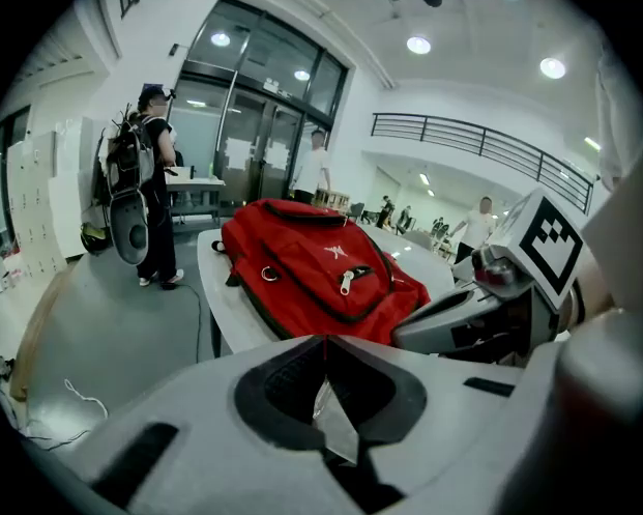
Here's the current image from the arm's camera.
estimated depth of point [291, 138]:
2874 millimetres
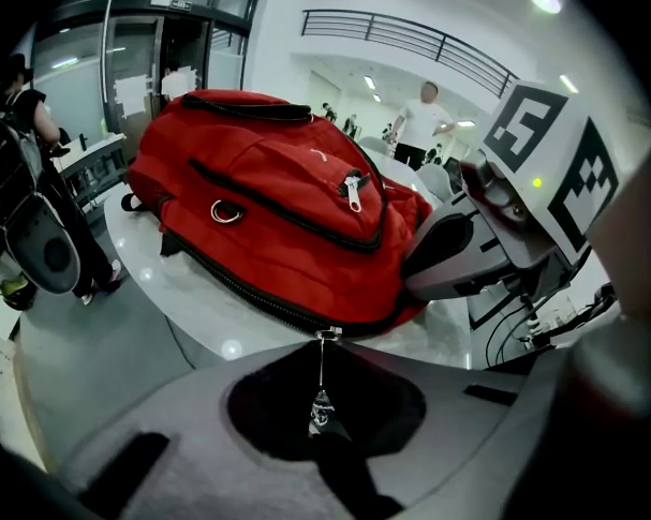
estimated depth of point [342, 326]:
122 millimetres
